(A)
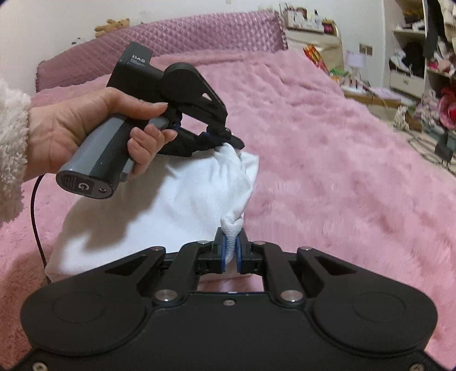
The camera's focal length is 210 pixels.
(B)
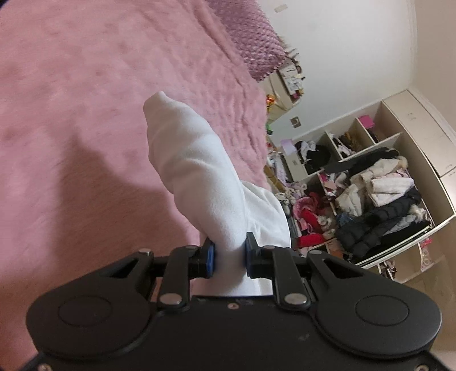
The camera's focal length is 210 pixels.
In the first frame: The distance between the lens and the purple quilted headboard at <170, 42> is 111.6 cm.
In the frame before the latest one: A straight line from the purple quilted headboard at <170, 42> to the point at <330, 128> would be 123.9 cm long.
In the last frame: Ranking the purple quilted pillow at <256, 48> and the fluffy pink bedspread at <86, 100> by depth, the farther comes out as the purple quilted pillow.
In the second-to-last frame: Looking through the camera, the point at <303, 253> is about 8.7 cm away.
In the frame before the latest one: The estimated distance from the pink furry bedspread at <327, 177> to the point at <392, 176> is 10.9 cm.
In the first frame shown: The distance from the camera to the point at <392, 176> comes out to 24.1 cm.
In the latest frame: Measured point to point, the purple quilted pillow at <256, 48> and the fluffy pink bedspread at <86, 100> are 131.8 cm apart.
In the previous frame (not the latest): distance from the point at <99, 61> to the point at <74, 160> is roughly 153.6 cm
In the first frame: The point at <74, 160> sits 11.4 cm from the camera.
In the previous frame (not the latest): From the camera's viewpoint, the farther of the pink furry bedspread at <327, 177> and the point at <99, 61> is the point at <99, 61>.
